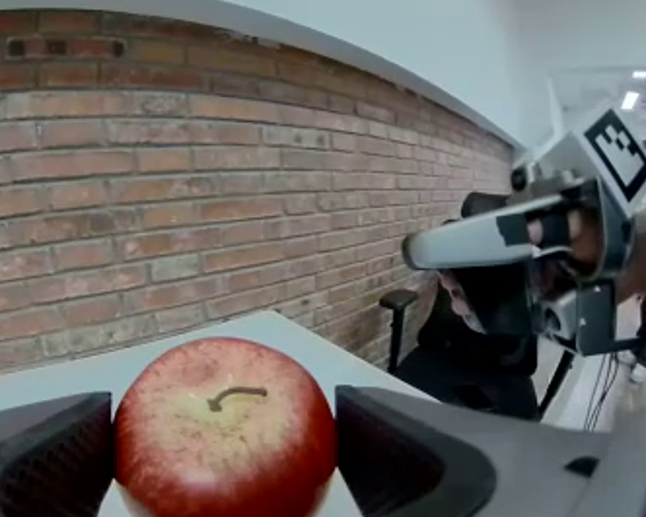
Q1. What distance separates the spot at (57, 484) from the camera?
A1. I'd estimate 3.6 centimeters.

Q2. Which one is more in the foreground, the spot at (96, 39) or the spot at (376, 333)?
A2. I'd say the spot at (96, 39).

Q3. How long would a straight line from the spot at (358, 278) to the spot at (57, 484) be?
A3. Best guess: 99.1 centimeters.

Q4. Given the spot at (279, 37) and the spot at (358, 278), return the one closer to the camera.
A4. The spot at (279, 37) is closer.

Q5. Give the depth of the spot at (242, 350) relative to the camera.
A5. 8.3 centimeters, roughly.

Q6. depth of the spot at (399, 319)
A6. Roughly 103.2 centimeters from the viewpoint.

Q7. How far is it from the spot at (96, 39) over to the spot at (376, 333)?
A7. Somewhere around 123.5 centimeters.

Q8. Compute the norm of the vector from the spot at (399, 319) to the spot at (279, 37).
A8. Around 90.6 centimeters.

